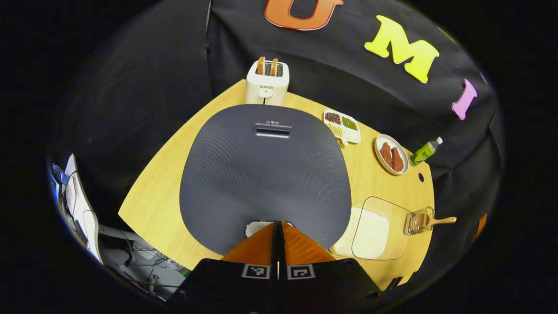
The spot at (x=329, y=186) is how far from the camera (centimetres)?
17.3

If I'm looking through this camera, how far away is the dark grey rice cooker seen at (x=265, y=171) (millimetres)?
172

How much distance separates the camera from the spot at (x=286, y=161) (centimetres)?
18.3

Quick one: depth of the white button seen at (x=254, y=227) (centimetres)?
13.4

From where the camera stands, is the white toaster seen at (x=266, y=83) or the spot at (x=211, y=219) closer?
spot at (x=211, y=219)

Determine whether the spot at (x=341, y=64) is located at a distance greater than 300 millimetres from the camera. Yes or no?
yes

